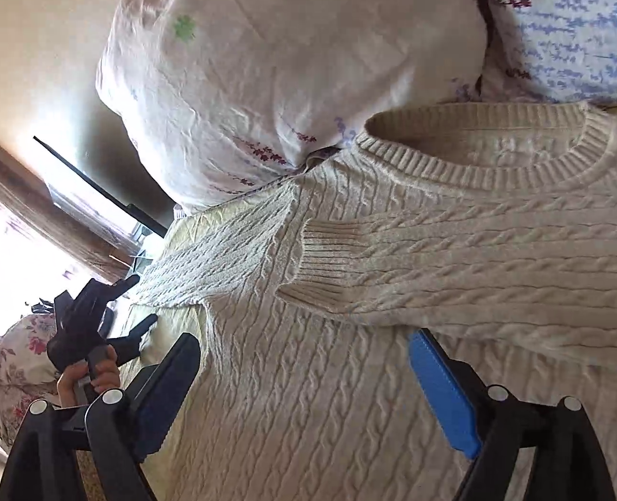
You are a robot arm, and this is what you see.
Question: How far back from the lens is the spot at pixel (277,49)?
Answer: roughly 0.158 meters

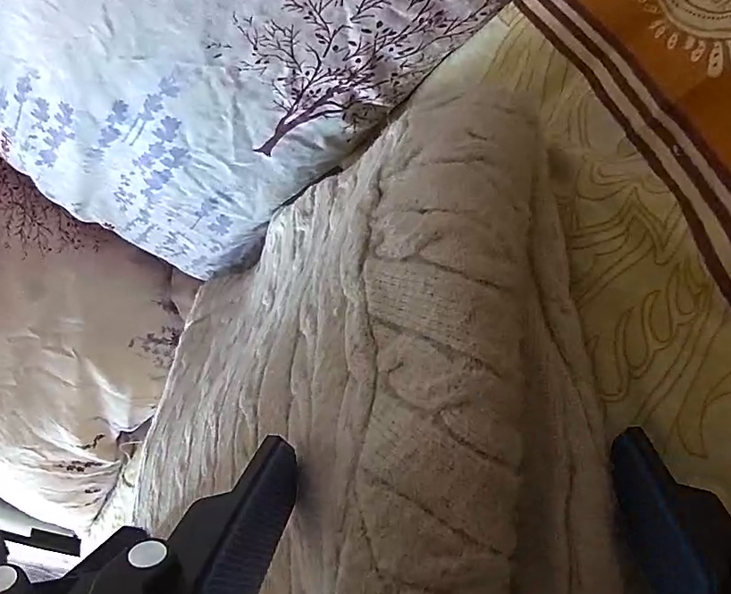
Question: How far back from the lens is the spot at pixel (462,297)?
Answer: roughly 0.105 meters

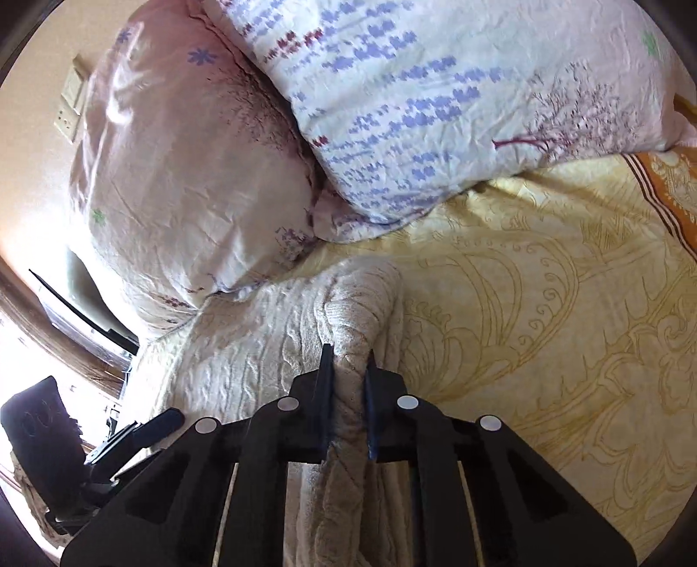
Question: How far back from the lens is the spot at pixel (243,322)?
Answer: roughly 0.219 meters

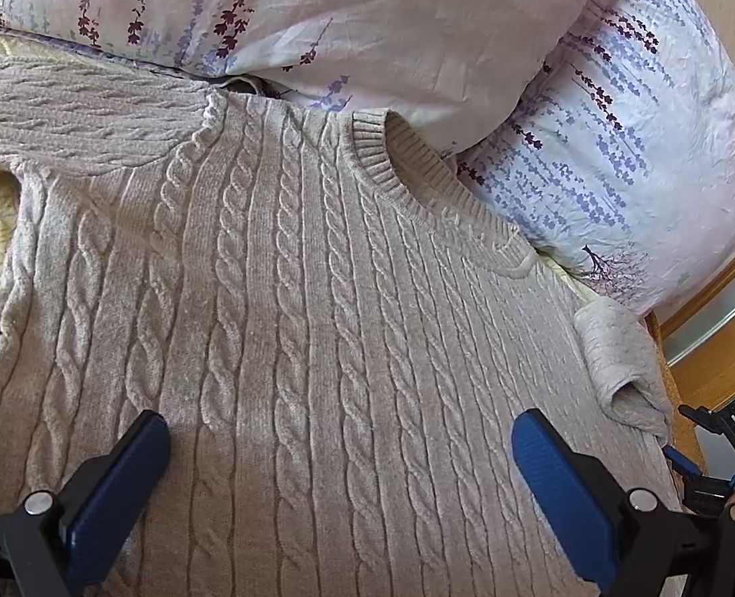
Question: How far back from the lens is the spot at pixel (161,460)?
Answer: roughly 0.094 meters

